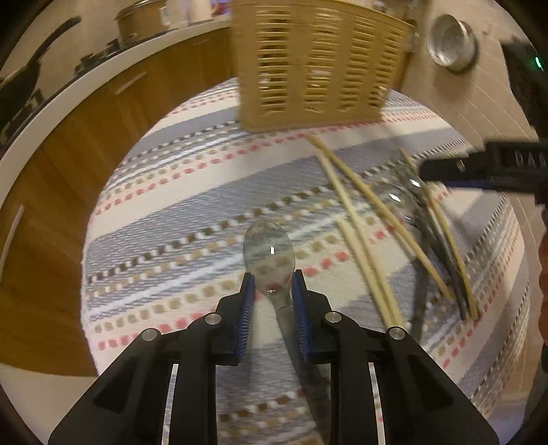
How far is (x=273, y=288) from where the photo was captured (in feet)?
0.434

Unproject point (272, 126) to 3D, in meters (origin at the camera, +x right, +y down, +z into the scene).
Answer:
(-0.001, -0.106, 0.205)

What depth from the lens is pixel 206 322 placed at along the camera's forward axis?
2.96 inches

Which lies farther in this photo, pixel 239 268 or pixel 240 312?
pixel 239 268

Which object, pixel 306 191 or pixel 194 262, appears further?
pixel 306 191

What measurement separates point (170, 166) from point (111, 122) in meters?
0.389

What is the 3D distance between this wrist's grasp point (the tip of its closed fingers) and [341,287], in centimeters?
4.6

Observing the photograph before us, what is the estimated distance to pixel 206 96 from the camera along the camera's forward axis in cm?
25.4

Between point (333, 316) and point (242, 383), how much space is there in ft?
0.253

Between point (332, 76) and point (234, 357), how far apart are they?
229 mm

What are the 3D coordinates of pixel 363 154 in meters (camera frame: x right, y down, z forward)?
(0.094, -0.076, 0.197)

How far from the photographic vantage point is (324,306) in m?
0.089

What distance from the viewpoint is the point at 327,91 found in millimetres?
178

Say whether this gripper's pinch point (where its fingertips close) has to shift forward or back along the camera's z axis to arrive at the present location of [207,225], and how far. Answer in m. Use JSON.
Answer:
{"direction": "forward", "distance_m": 0.024}

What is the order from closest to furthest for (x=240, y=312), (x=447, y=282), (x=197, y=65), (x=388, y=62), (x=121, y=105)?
(x=240, y=312), (x=447, y=282), (x=388, y=62), (x=121, y=105), (x=197, y=65)

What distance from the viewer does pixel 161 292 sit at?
0.421 ft

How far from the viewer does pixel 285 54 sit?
136mm

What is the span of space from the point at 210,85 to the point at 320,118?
0.937m

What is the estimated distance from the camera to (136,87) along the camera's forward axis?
393mm

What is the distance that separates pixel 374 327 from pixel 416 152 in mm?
213

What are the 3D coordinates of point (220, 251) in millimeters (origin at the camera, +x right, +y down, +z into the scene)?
(-38, 17, 145)

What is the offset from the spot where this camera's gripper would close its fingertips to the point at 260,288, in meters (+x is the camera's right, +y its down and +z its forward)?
(-0.008, 0.005, 0.002)

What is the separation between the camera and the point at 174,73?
53.6cm

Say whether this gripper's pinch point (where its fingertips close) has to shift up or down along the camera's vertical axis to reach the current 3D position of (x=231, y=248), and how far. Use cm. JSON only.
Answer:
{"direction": "up", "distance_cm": 2.0}

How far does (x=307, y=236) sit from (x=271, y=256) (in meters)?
0.031

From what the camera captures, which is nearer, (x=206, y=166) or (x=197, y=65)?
(x=206, y=166)

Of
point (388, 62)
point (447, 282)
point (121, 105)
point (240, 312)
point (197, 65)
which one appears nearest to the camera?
point (240, 312)
